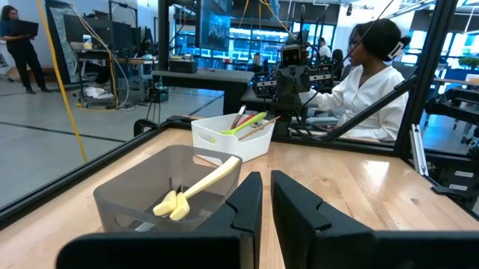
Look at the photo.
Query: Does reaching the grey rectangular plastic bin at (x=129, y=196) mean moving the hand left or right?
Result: Left.
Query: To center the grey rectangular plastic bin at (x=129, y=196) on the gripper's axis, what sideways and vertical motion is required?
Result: Left 16.8 cm / down 13.9 cm.
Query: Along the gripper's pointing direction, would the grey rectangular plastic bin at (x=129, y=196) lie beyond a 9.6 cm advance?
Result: Yes.
